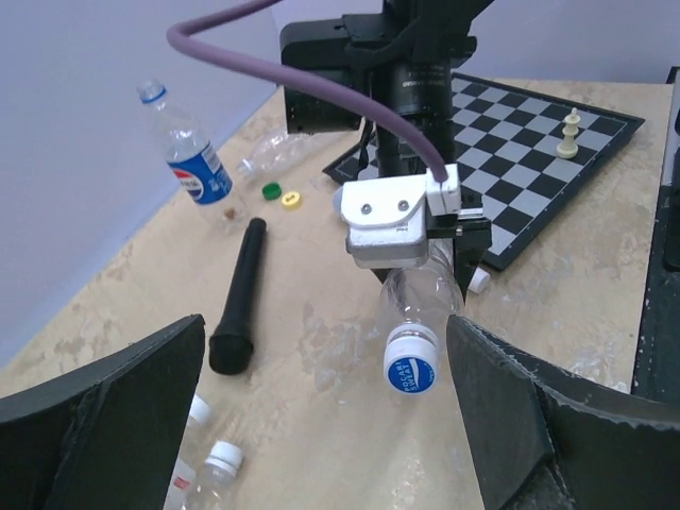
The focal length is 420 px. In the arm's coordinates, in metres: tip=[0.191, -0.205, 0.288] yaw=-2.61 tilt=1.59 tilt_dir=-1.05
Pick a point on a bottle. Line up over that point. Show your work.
Bottle: pixel (183, 142)
Spot straight below the gripper: (421, 503)
Gap right in the image ≈ -0.221 m
Gap up in the image ≈ 0.369 m
Image right, in the arm's axes = (cos(yaw), sin(yaw)) = (cos(-2.61), sin(-2.61)) = (-0.862, -0.507)
Image up, in the arm's axes = (-sin(yaw), cos(yaw)) = (0.507, -0.862)
Move = gap right × image right + gap up × image up = -0.221 × (-0.862, -0.507) + 0.369 × (0.507, -0.862) = (0.378, -0.206) m
New position = tip + move = (0.191, -0.205) + (0.378, -0.206) = (0.569, -0.411) m
Distance to move = √(0.378² + (-0.206)²) = 0.430 m
Lined up to begin with (within 0.02 m)? 0.430 ≥ 0.02, so no
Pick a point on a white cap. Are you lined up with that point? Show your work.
White cap: pixel (225, 457)
Spot straight below the gripper: (421, 503)
Gap right in the image ≈ -0.169 m
Gap up in the image ≈ 0.040 m
Image right, in the arm's axes = (cos(yaw), sin(yaw)) = (cos(-2.61), sin(-2.61)) = (-0.862, -0.507)
Image up, in the arm's axes = (-sin(yaw), cos(yaw)) = (0.507, -0.862)
Move = gap right × image right + gap up × image up = -0.169 × (-0.862, -0.507) + 0.040 × (0.507, -0.862) = (0.166, 0.051) m
New position = tip + move = (0.191, -0.205) + (0.166, 0.051) = (0.357, -0.154) m
Distance to move = √(0.166² + 0.051²) = 0.174 m
Lined up (within 0.02 m)? 0.174 ≥ 0.02, so no
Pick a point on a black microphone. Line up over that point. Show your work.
Black microphone: pixel (232, 347)
Spot straight below the gripper: (421, 503)
Gap right in the image ≈ -0.177 m
Gap up in the image ≈ 0.149 m
Image right, in the arm's axes = (cos(yaw), sin(yaw)) = (cos(-2.61), sin(-2.61)) = (-0.862, -0.507)
Image up, in the arm's axes = (-sin(yaw), cos(yaw)) = (0.507, -0.862)
Move = gap right × image right + gap up × image up = -0.177 × (-0.862, -0.507) + 0.149 × (0.507, -0.862) = (0.228, -0.039) m
New position = tip + move = (0.191, -0.205) + (0.228, -0.039) = (0.419, -0.244) m
Distance to move = √(0.228² + (-0.039)²) = 0.231 m
Lined up to begin with (within 0.02 m)? 0.231 ≥ 0.02, so no
